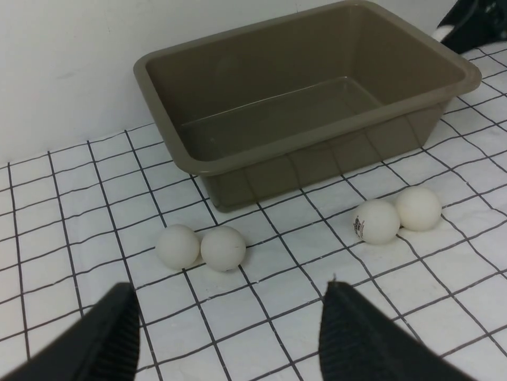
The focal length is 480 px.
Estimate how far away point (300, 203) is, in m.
0.49
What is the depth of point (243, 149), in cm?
54.7
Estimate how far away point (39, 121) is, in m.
0.56
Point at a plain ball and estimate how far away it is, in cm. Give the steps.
Location: (178, 246)
Edges: (170, 268), (186, 226)
Apparent span = √((186 − 170)² + (268 − 226)²) = 45 px
Physical span ≈ 4.0 cm
Distance from the camera = focal length × physical span ÷ apparent span = 480 × 4.0 ÷ 45 = 42.7 cm
